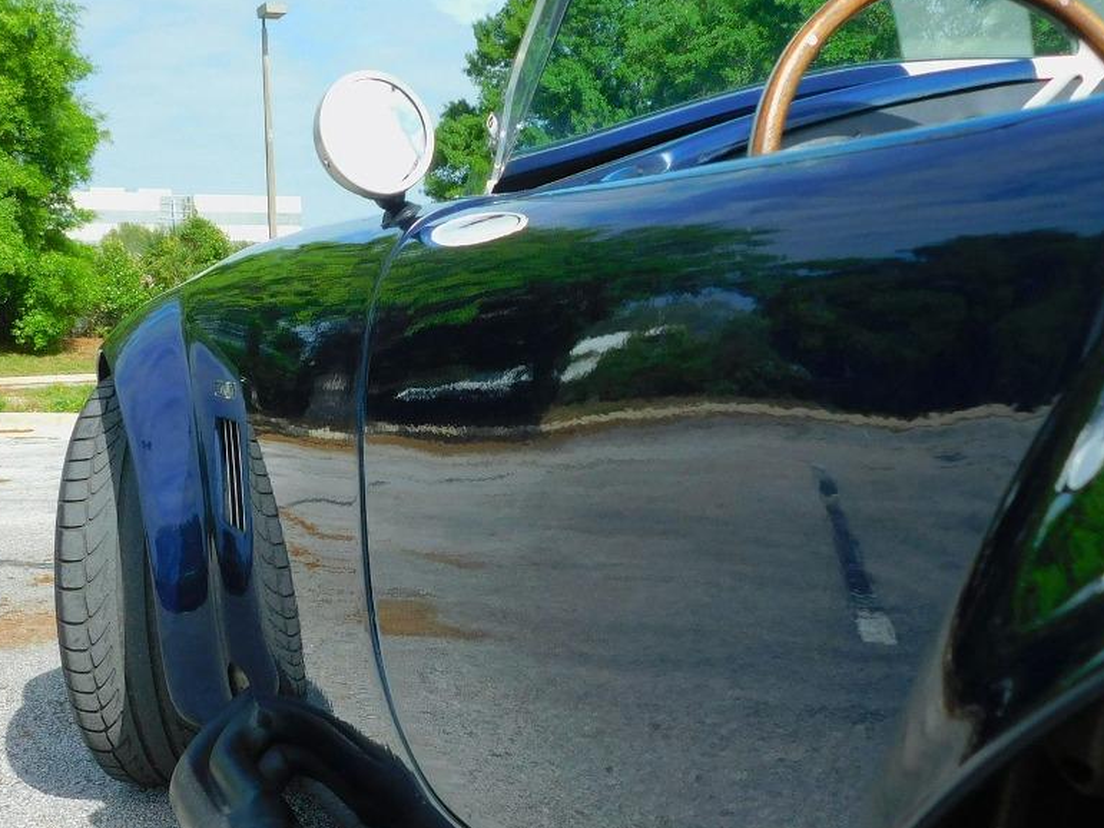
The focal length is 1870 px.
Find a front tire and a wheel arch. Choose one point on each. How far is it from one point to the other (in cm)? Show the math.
Front tire: at (112, 603), depth ~ 218.9 cm
Wheel arch: at (172, 503), depth ~ 199.9 cm
Difference in the image plane ~ 15.4 cm
Depth difference = 218.9 - 199.9 = 19.0 cm
Distance = sqrt(difference in the image plane**2 + depth difference**2) = sqrt(15.4**2 + 19.0**2) = 24.5 cm
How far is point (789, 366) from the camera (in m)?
1.17
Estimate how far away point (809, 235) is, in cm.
117.7
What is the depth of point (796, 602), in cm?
116.7
